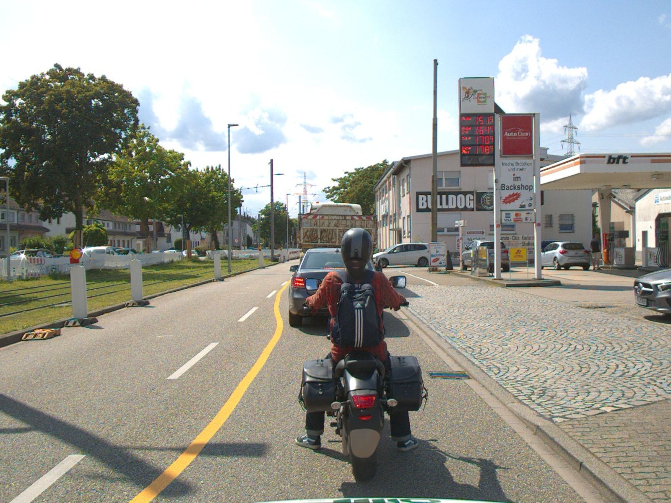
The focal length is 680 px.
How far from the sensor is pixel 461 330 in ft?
39.9

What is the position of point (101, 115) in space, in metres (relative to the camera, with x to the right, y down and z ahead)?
(-13.44, -7.43, 39.14)

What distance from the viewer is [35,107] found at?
135ft

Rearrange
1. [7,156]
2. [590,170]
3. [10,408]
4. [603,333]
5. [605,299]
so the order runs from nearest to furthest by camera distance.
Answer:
[10,408] → [603,333] → [605,299] → [590,170] → [7,156]

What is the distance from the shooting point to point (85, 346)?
11124mm

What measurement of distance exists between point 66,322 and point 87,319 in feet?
1.35

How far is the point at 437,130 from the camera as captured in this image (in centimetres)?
3679

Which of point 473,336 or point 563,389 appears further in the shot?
point 473,336

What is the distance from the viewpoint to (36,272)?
34.4m

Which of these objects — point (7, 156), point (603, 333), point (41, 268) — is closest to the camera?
point (603, 333)

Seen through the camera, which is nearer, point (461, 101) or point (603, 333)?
point (603, 333)

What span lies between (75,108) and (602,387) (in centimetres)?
3774

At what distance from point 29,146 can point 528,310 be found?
33123 millimetres

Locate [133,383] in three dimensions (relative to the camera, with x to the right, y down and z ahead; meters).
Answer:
(-2.28, 1.43, 7.74)

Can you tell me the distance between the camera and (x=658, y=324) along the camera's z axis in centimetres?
1180

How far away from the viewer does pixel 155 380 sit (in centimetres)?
789

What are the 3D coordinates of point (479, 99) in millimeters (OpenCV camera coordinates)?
(5421, -5475, 25359)

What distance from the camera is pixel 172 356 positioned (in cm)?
981

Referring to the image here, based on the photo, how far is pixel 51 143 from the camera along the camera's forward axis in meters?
38.6

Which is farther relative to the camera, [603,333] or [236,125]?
[236,125]

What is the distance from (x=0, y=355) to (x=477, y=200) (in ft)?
139

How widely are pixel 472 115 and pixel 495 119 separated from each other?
0.87 metres

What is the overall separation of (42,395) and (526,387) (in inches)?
205
